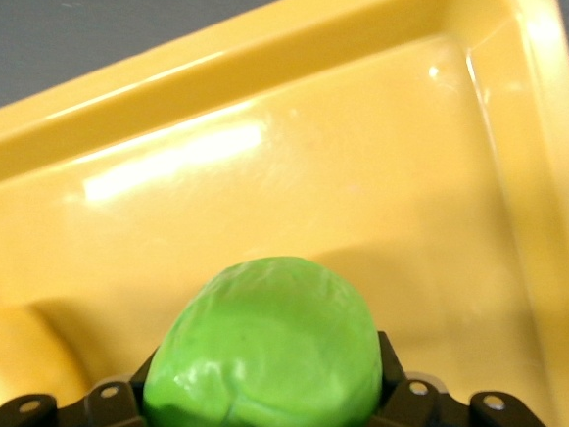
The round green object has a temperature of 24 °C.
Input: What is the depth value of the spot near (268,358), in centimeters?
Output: Estimated at 9.8 cm.
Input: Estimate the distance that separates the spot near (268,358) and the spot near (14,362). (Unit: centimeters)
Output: Close to 15.9 cm.
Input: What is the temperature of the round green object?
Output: Its temperature is 24 °C.
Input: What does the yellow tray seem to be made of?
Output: Smooth, glossy plastic
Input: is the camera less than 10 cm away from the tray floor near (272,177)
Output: no
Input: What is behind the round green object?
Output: A shiny yellow tray
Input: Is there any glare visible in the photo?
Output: Yes, bright light reflects off the shiny yellow surface.
